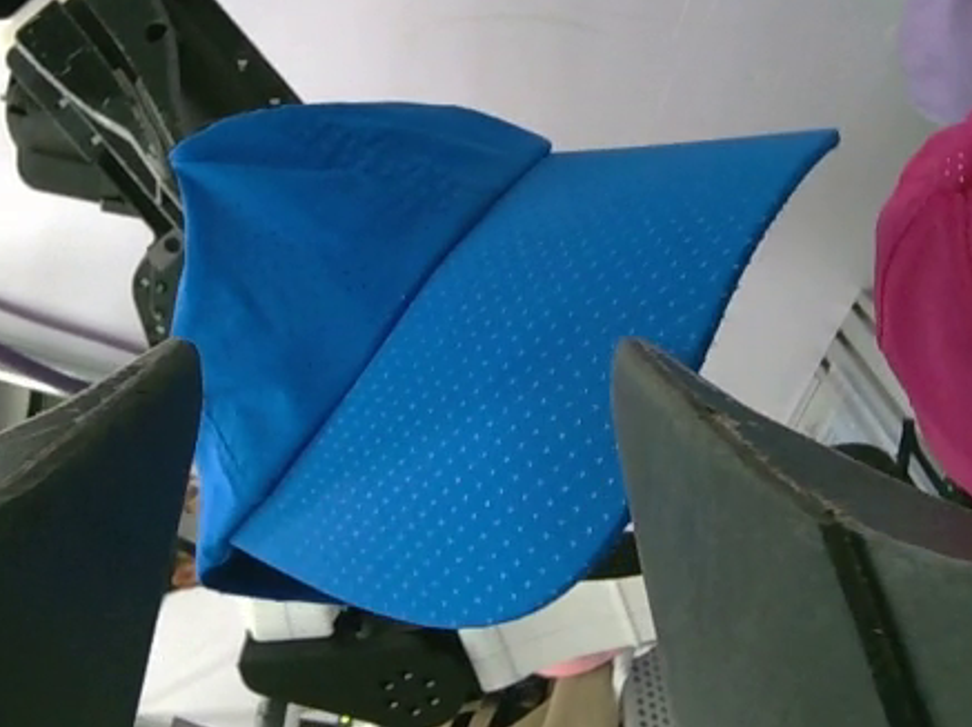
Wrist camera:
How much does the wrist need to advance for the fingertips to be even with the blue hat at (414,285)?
5.0 centimetres.
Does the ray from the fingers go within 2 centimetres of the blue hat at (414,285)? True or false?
False.
